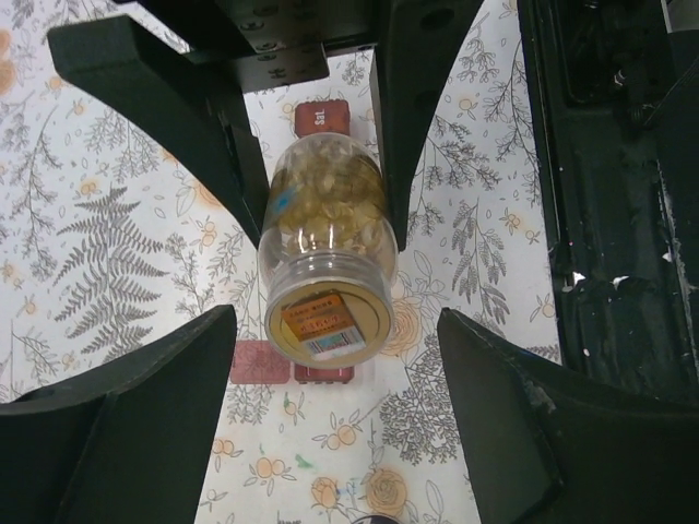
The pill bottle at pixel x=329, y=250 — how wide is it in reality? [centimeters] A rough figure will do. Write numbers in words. five centimetres
